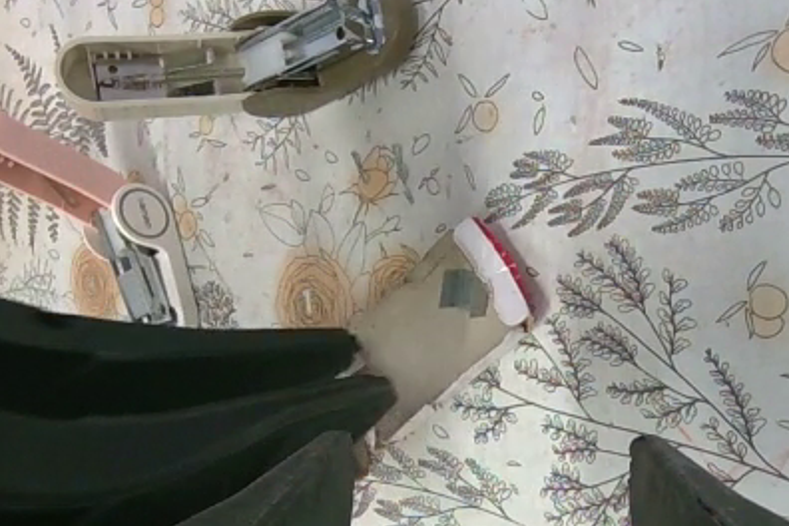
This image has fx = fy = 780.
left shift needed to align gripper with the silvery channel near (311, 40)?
yes

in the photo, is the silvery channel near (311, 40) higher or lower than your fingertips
higher

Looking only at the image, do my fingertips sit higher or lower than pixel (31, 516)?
higher

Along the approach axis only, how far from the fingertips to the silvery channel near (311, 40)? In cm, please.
approximately 15.1 centimeters

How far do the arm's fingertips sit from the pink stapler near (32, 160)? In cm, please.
approximately 23.2 centimeters

